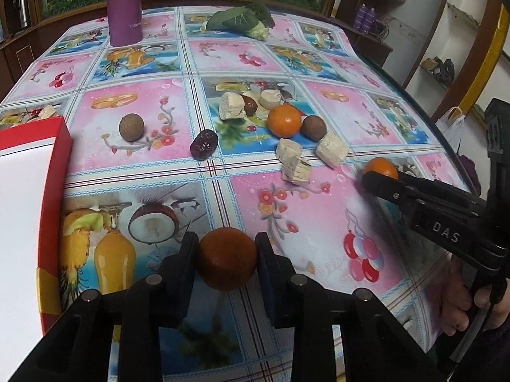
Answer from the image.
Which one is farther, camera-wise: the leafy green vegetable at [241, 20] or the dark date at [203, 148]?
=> The leafy green vegetable
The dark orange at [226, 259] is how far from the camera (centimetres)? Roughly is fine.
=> 10 cm
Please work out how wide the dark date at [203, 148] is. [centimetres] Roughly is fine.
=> 2 cm
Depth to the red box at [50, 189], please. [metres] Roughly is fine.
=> 0.11 m
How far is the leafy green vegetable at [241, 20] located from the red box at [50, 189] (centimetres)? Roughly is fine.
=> 42 cm
